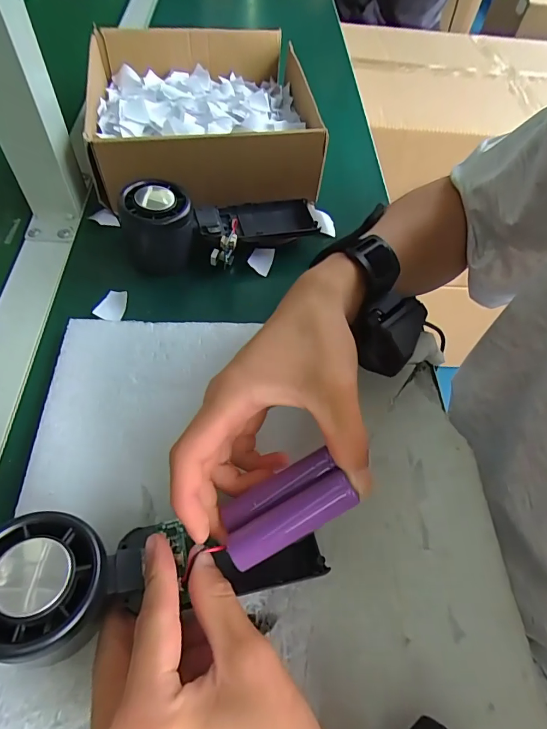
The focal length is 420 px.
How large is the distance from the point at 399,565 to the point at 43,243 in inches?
14.53

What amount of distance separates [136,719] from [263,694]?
0.147ft

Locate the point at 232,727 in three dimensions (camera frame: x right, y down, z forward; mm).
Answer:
(-14, 125, 143)

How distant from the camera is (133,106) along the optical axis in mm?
372

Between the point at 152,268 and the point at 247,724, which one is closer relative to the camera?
the point at 247,724

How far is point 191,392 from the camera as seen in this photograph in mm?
288

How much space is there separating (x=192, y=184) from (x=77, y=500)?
0.281m

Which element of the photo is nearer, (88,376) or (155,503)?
(155,503)

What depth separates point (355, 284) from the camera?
0.254 metres

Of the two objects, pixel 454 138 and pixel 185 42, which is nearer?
pixel 185 42

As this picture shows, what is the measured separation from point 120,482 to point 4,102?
279 millimetres

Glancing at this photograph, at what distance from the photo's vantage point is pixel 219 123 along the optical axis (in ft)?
1.197

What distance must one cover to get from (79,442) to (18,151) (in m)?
0.240

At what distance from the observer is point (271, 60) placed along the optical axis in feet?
1.688

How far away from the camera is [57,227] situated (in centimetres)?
37.0

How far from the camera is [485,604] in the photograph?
0.230 metres

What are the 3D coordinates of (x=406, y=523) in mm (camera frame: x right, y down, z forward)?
(80, 96, 252)

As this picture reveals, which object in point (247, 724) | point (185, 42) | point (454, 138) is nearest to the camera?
point (247, 724)

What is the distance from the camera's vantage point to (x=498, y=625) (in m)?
0.225

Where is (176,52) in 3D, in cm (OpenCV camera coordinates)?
(-10.7, -34.6, 46.3)

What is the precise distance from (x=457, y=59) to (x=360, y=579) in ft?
3.267

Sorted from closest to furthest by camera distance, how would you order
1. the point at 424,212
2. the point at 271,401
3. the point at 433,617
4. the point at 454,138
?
the point at 271,401 < the point at 433,617 < the point at 424,212 < the point at 454,138

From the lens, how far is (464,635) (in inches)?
8.71
